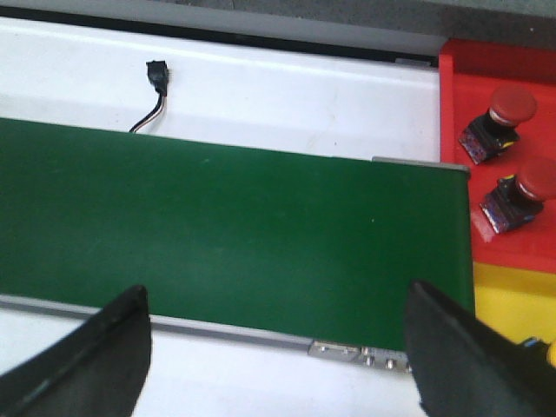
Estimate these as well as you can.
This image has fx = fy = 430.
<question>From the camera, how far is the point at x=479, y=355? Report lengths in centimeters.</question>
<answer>7.7 cm.</answer>
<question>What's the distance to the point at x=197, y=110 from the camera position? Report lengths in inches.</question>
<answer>17.9 in.</answer>
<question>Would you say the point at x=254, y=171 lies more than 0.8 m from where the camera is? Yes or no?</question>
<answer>No.</answer>
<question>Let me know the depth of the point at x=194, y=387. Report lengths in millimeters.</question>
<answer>337 mm.</answer>
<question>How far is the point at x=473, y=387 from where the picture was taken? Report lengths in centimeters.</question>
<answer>7.9 cm.</answer>
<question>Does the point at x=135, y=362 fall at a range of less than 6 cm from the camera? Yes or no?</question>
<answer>No.</answer>
